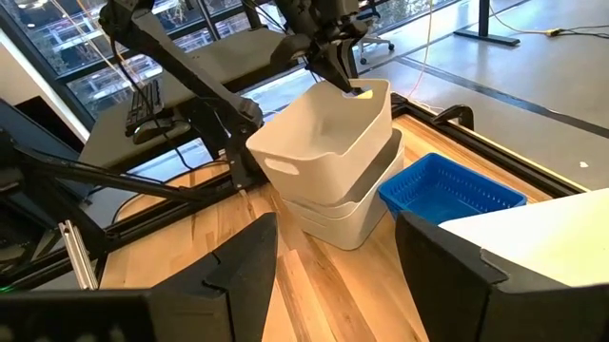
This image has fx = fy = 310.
estimated 3D distance, point <189, 152> to point <487, 157>	78.5 centimeters.
point <55, 42> depth	285.0 centimeters.
point <326, 86> observed depth	53.0 centimeters.
less depth (point <528, 69> vs point <487, 157>)	Point <487, 157>.
